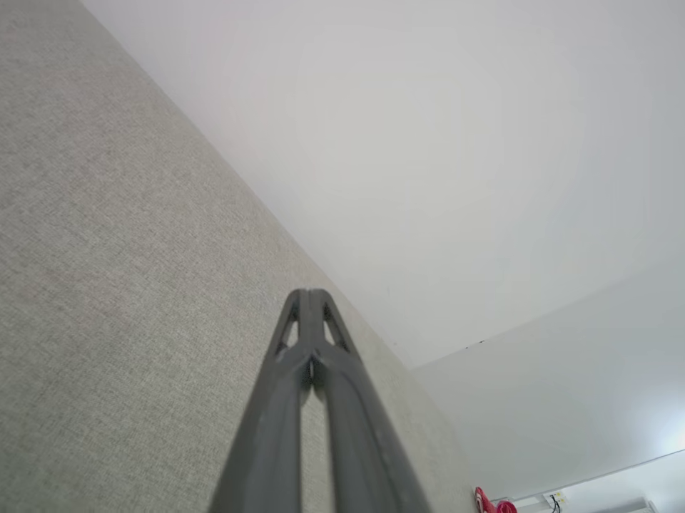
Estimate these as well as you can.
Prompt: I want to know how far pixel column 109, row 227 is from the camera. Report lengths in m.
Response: 0.210 meters.

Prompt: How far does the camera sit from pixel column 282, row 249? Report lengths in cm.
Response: 40.9 centimeters.

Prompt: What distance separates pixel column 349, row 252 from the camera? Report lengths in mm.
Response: 698 millimeters.

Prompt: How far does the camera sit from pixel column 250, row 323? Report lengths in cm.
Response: 28.2 centimeters.

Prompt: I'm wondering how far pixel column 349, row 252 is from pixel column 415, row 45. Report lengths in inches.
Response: 14.4 inches.

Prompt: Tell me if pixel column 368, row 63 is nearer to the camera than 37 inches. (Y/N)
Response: Y.

